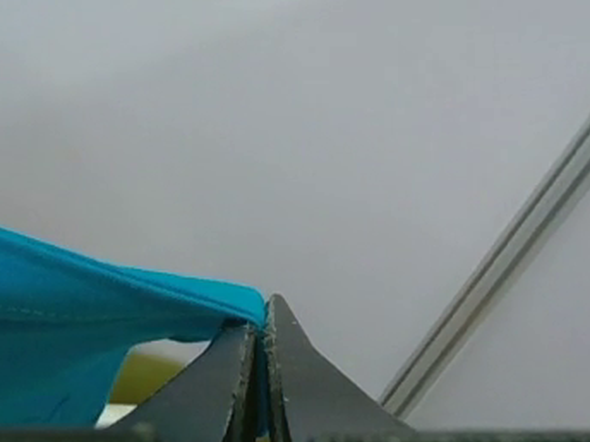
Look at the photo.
How far does the camera sit from the spot at pixel (155, 396)? Reply in plain English.
=> It's 8.5 centimeters away.
I want to know how far the spot at pixel (385, 305) is from the camera. Reply in plain English.
=> Approximately 77.1 centimeters.
How far off is the spot at pixel (84, 146) from whoever took this picture? Reply in plain English.
=> It's about 63.3 centimeters away.
What is the depth value of the spot at pixel (520, 16)? Reply in plain English.
=> Estimated at 59.7 centimeters.
The spot at pixel (93, 36) is how far from the camera? Reply in plain English.
=> The camera is 57.6 centimeters from the spot at pixel (93, 36).
What's the 3D distance the spot at pixel (520, 16) to the spot at pixel (155, 396)? Reply in plain English.
=> The distance is about 59.4 centimeters.
Give me the range from the camera to the spot at pixel (388, 226). Reply in plain English.
=> Depth: 71.1 centimeters.
Quick one: depth of the spot at pixel (301, 107)? Reply in plain English.
=> I'd estimate 62.8 centimeters.
